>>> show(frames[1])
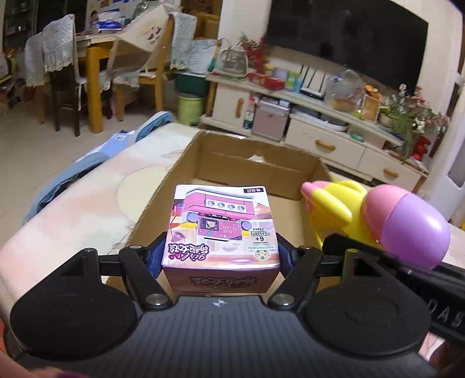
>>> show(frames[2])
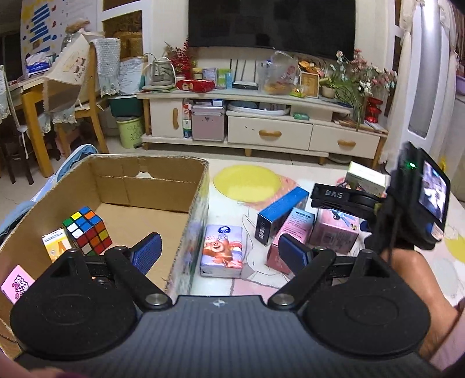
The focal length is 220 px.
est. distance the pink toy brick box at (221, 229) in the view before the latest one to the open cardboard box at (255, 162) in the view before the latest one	20 centimeters
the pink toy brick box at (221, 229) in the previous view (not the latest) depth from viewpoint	13 centimeters
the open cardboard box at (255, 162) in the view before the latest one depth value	31 centimeters
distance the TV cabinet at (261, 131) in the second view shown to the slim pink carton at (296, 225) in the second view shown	107 centimeters
